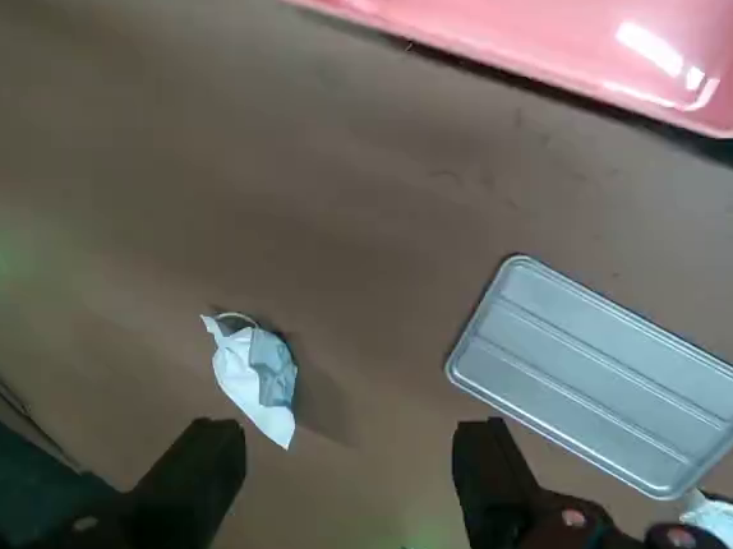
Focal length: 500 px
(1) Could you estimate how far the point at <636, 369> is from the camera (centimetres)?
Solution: 41.7 centimetres
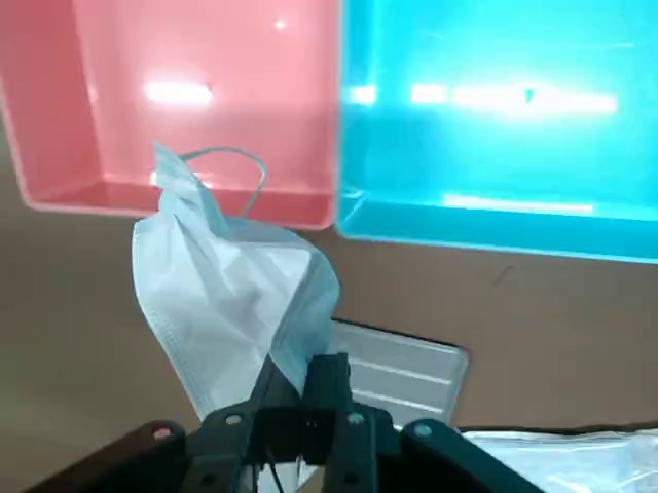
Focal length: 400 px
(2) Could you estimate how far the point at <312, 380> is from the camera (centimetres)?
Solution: 13.0 centimetres
